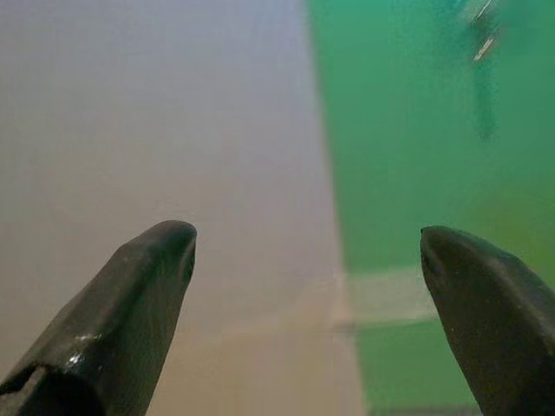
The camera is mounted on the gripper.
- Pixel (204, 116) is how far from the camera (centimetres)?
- 25.4 centimetres
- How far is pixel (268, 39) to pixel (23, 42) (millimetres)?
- 178 millimetres
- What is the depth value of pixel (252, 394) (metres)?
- 0.350 metres
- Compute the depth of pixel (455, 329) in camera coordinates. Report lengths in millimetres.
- 84 millimetres
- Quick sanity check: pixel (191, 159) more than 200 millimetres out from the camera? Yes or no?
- yes
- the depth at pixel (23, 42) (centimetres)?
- 25.3 centimetres
